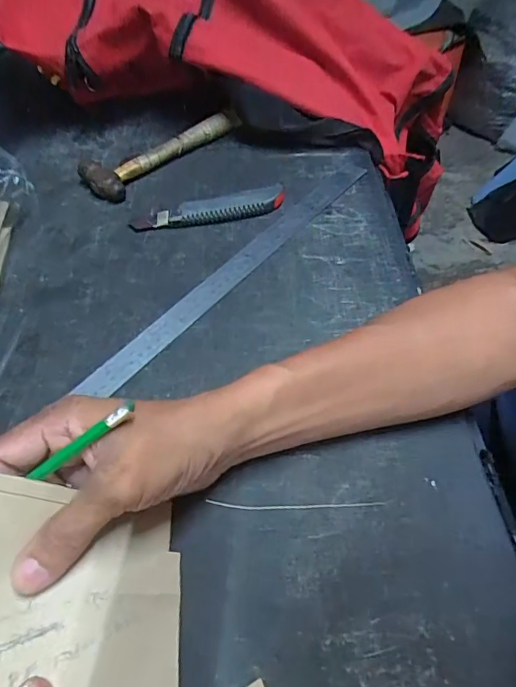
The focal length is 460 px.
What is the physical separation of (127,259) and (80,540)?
0.973 feet

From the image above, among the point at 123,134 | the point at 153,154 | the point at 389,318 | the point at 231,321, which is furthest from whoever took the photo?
the point at 123,134

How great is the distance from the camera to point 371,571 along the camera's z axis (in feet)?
0.886

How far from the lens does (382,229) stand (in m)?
0.480

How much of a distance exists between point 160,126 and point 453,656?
646 millimetres

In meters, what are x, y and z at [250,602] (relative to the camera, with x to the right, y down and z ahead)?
(-0.004, 0.150, 0.263)

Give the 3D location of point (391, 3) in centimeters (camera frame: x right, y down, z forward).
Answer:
(41.1, -104.7, 140.7)

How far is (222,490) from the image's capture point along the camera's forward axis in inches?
12.00

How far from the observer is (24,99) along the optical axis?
2.727ft

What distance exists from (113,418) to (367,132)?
48.6 centimetres

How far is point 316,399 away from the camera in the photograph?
11.47 inches

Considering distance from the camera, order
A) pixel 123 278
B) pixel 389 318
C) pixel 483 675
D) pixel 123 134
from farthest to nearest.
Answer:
pixel 123 134
pixel 123 278
pixel 389 318
pixel 483 675

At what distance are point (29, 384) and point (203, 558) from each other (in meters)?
0.203

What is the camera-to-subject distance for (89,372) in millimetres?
380

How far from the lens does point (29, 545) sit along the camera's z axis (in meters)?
0.232

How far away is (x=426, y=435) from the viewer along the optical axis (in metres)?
0.330

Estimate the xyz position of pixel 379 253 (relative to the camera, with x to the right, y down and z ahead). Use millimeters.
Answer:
(120, -89, 451)

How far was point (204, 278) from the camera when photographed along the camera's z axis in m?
0.435

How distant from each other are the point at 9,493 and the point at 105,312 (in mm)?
213

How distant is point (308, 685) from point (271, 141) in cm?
55.3

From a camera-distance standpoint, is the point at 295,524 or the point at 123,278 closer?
the point at 295,524

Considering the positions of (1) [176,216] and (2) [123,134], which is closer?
(1) [176,216]

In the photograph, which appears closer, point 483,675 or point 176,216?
point 483,675
